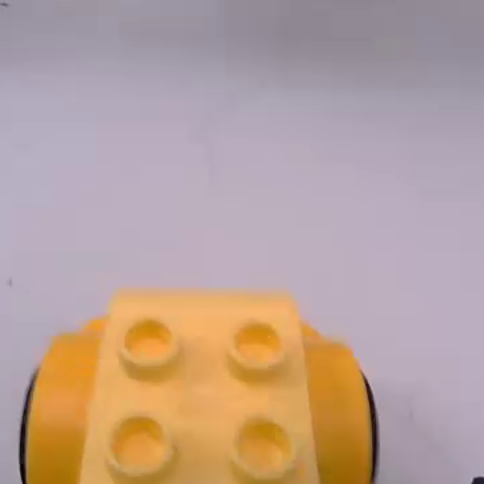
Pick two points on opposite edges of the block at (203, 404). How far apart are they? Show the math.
Real size ≈ 3.1 cm
Endpoints: (90, 404), (308, 404)
Size in the image = 308 - 90 = 218 px
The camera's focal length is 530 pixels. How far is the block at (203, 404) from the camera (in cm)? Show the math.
Depth = focal length * real size / size in the image = 530 * 3.1 / 218 = 7.5 cm
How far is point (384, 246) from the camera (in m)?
0.15
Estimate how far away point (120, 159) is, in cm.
17.9
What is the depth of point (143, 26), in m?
0.24
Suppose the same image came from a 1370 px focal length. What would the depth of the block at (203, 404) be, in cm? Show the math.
Depth = focal length * real size / size in the image = 1370 * 3.1 / 218 = 19.5 cm
